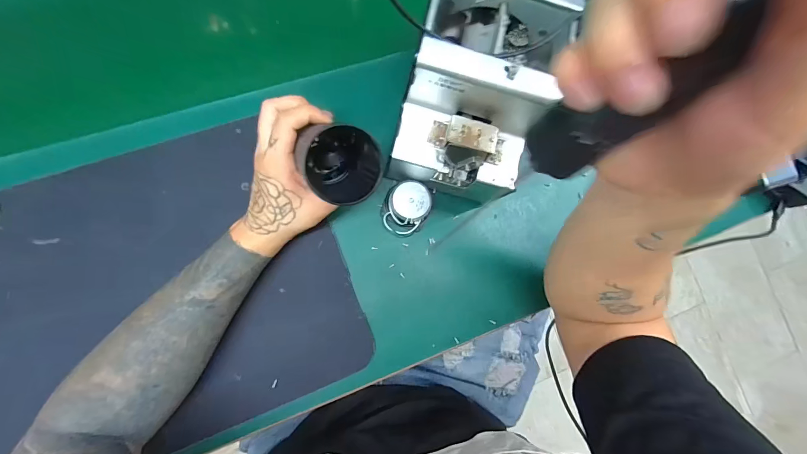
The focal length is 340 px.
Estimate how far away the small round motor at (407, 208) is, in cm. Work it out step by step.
Opposite edges: (406, 180), (406, 236)
True size ≈ 6.2 cm
Size in pixels = 236 − 180 = 56 px
Distance = focal length × true size ÷ size in pixels = 340 × 6.2 ÷ 56 = 37.6 cm
